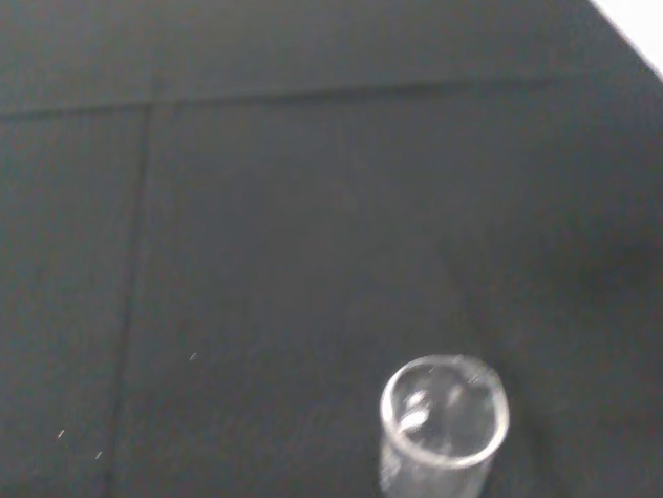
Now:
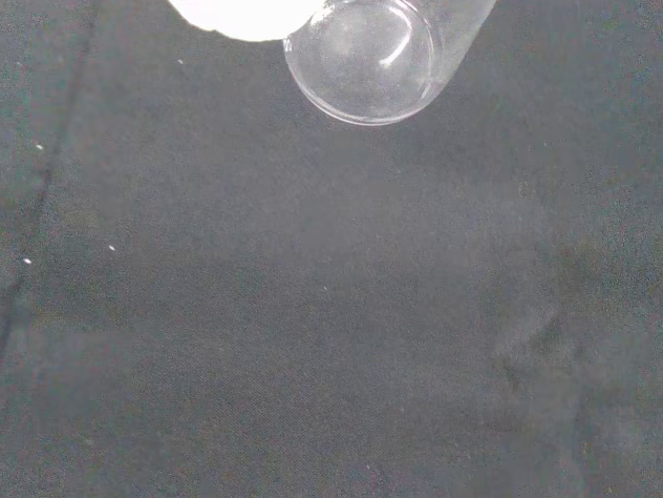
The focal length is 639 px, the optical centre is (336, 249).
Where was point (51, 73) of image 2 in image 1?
[85, 411]
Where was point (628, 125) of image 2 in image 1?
[535, 318]
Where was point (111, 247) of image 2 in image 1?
out of view
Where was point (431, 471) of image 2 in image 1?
out of view
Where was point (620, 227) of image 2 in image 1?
[550, 406]
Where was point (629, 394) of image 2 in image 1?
out of view
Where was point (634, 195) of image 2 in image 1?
[554, 375]
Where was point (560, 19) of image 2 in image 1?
[460, 250]
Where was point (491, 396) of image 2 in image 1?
out of view
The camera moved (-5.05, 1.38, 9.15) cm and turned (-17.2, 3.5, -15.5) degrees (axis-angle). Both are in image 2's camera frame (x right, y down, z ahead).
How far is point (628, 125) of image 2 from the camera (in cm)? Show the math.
Match in image 1: (535, 318)
Lens distortion: small
Corrected for the turn = (535, 318) rotated by (17.2, -3.5, 15.5) degrees = (494, 172)
Parallax in x = 494 - 628 = -134 px
Pixels from centre = 494 - 336 = 158 px
Depth = (focal length · move right - pixels from centre · move ahead) / parallax = (639 · (-5.05) - 158 · 9.15) / (-134) = (-3226.95 - 1445.7) / (-134) = -4672.65 / (-134) = 34.9 cm
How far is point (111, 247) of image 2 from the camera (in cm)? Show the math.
Match in image 1: out of view, so can't triangulate
Depth by eye ≈ 26.0 cm
